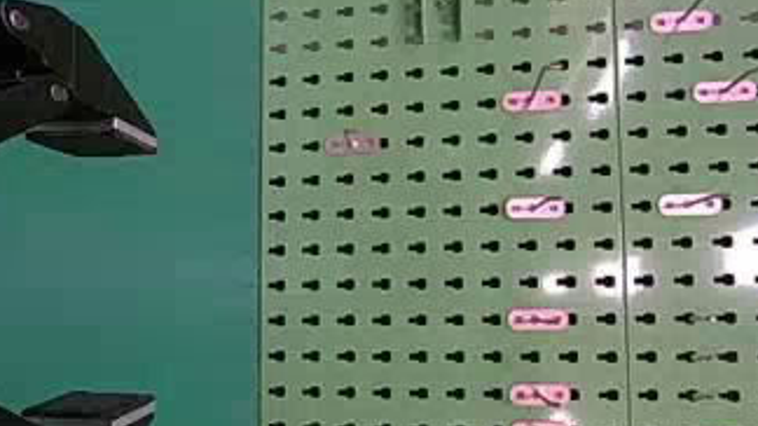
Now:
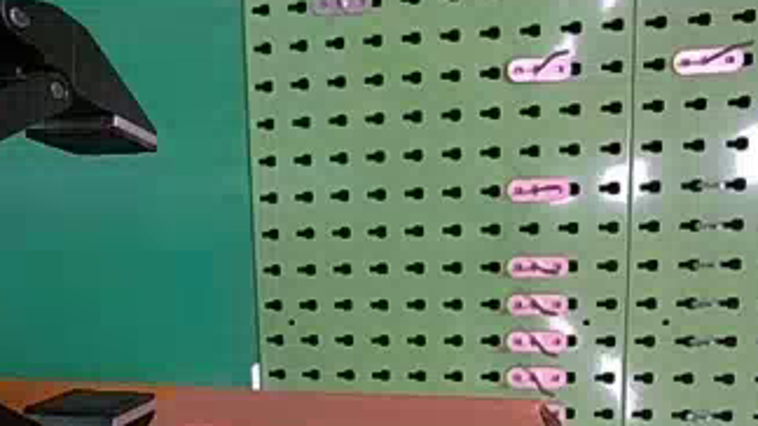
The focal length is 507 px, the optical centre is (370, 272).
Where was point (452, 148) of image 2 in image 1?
[454, 278]
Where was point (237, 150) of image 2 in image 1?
[249, 273]
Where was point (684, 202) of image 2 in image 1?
[678, 334]
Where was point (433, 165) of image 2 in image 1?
[436, 293]
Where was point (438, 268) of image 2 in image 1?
[441, 391]
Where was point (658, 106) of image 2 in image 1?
[647, 241]
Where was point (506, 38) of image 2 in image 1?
[503, 179]
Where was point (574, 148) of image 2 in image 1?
[570, 280]
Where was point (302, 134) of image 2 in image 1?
[312, 261]
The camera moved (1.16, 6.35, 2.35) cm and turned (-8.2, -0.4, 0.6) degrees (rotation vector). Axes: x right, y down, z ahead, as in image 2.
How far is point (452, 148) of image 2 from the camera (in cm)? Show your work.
In image 1: (454, 278)
Lens distortion: small
Without the rotation = (454, 278) rotated by (8.2, 0.4, -0.6) degrees = (458, 204)
Parallax in y = 204 − 148 = 56 px
Pixels from centre = 204 − 272 = -68 px
Depth = (focal length × move down − pixels from centre × move ahead) / parallax = (507 × 6.35 − (-68) × 2.35) / 56 = (3219.45 − (-159.8)) / 56 = 3379.25 / 56 = 60.3 cm
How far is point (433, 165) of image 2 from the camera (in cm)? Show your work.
In image 1: (436, 293)
Lens distortion: small
Without the rotation = (436, 293) rotated by (8.2, 0.4, -0.6) degrees = (440, 220)
Parallax in y = 220 − 165 = 55 px
Pixels from centre = 220 − 272 = -52 px
Depth = (focal length × move down − pixels from centre × move ahead) / parallax = (507 × 6.35 − (-52) × 2.35) / 55 = (3219.45 − (-122.2)) / 55 = 3341.65 / 55 = 60.8 cm
